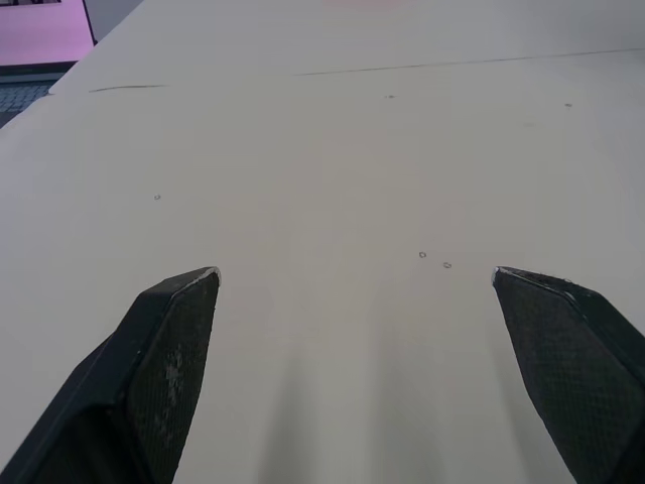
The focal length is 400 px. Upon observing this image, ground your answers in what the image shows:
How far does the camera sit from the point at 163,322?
0.07 metres

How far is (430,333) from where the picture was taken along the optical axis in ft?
0.53

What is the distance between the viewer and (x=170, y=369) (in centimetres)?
6.9

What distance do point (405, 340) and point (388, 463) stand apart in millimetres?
47

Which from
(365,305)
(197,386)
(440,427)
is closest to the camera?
(197,386)

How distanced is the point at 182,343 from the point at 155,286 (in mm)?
14

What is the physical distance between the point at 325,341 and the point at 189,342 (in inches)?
3.63

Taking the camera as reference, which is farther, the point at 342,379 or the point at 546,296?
the point at 342,379

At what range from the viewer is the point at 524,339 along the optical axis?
0.09 meters

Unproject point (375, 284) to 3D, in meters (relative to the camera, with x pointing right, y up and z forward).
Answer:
(0.024, -0.020, 0.183)

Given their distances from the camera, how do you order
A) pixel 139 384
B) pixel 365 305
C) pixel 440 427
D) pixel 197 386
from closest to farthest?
pixel 139 384 < pixel 197 386 < pixel 440 427 < pixel 365 305

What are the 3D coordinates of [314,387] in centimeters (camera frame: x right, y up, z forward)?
(-0.3, -5.6, 15.1)

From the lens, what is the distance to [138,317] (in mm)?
68

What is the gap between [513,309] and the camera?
0.09m

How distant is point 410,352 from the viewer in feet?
0.51

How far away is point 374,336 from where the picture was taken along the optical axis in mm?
164

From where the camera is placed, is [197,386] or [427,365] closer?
[197,386]

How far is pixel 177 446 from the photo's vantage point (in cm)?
7.1

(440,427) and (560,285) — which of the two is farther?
(440,427)

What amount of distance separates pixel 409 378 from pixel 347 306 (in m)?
0.04

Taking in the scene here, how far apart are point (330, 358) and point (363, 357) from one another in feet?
0.04

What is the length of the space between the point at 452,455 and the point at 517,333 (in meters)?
0.06

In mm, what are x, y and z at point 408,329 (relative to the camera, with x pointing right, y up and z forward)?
(35, -36, 164)
